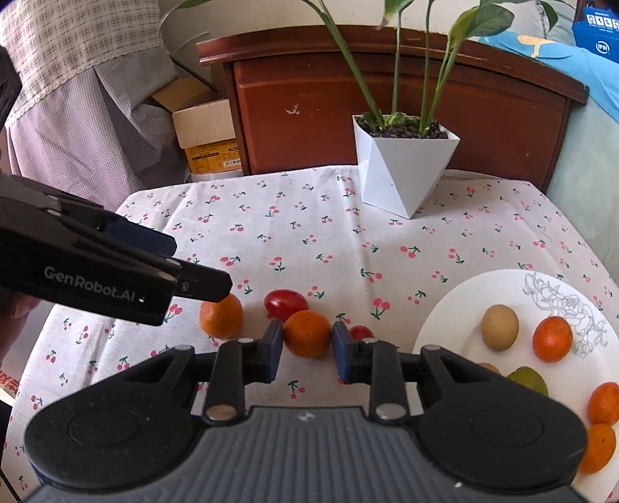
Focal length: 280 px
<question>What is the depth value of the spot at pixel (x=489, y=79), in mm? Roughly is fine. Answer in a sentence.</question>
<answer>The camera is separated from the spot at pixel (x=489, y=79) by 230 millimetres.</answer>
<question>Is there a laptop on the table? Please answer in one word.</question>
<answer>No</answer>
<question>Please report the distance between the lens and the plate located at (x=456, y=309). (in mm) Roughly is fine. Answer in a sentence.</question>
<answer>The picture puts the plate located at (x=456, y=309) at a depth of 172 millimetres.</answer>
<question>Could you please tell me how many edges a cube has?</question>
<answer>A cube has twelve edges.</answer>
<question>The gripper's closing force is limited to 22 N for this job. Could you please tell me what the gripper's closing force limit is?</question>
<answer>It is 22 N.</answer>
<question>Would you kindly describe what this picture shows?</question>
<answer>A black gripper is closing around a small orange fruit on a table covered with a cherry-patterned cloth, with other small fruits and a plant nearby.</answer>
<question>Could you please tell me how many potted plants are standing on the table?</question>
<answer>There is one potted plant on the table.</answer>
